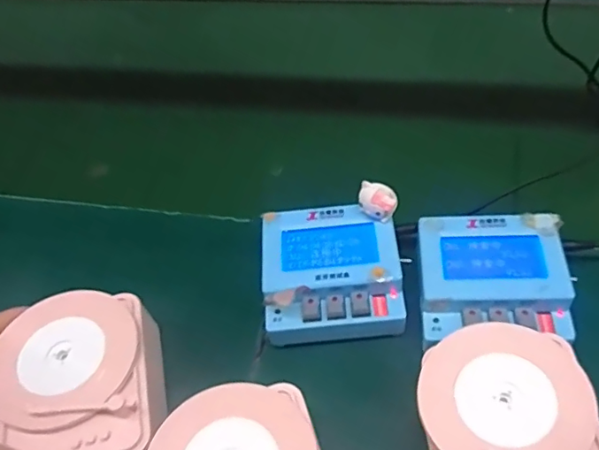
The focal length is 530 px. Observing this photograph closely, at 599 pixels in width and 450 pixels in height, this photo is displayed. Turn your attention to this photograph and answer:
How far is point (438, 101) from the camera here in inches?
24.82

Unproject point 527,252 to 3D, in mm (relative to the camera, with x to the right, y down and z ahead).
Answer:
(165, 20, 376)

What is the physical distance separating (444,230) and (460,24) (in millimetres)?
608

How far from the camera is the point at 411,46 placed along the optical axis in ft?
2.982

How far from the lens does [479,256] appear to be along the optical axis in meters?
0.379

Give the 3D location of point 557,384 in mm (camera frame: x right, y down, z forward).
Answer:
(157, 96, 307)

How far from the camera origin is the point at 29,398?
349 millimetres

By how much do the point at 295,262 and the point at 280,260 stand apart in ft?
0.037

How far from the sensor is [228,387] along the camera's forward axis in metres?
0.331

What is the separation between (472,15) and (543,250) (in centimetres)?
62.2

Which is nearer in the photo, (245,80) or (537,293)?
(537,293)

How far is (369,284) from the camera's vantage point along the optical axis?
374 mm

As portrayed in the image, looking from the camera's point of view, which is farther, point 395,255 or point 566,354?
point 395,255

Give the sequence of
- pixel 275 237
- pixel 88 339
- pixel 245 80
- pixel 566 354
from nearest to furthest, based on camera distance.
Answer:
1. pixel 566 354
2. pixel 88 339
3. pixel 275 237
4. pixel 245 80

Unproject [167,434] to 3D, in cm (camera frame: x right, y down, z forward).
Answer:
(-7.9, 12.7, 31.8)

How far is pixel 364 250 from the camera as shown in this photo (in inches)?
15.49

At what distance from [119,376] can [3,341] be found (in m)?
0.092

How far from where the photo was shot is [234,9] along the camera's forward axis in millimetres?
841

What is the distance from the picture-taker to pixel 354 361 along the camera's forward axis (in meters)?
0.390

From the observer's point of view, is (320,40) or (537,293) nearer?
(537,293)

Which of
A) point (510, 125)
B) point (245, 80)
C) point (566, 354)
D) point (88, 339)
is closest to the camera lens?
point (566, 354)

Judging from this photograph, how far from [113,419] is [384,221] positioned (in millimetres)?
231

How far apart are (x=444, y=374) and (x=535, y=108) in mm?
383
